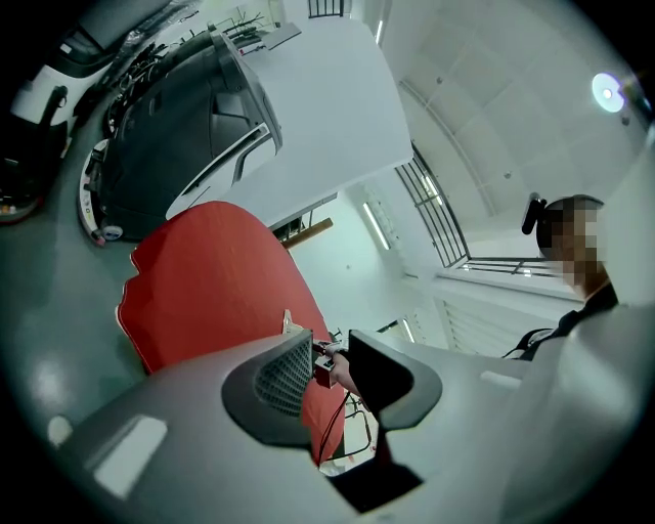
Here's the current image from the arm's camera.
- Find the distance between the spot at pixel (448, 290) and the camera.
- about 81.5 inches
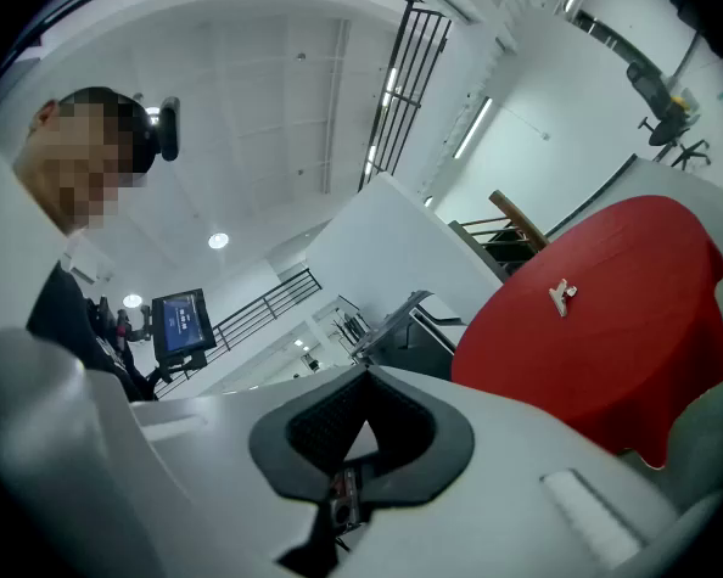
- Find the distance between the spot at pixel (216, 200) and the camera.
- about 149.9 inches
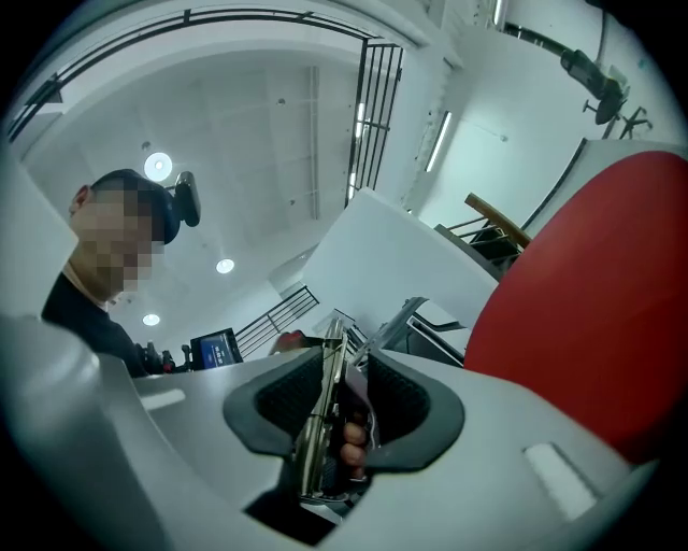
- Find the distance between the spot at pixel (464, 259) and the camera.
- about 41.8 inches
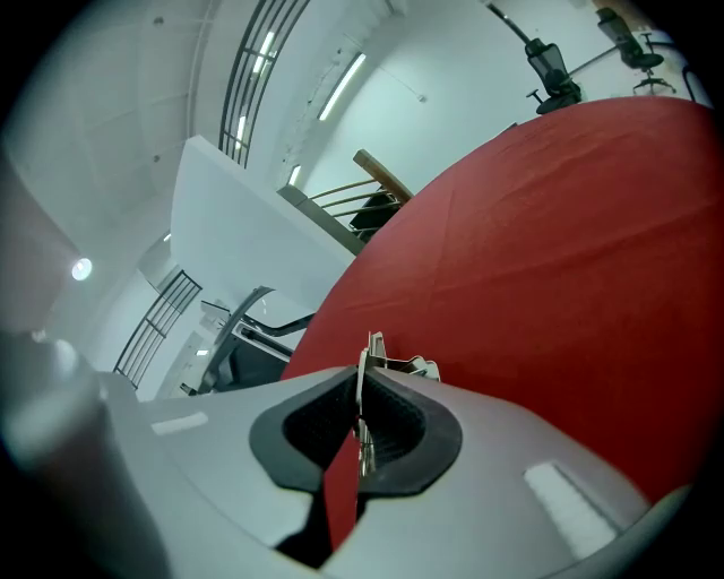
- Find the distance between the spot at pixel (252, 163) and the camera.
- about 87.4 inches
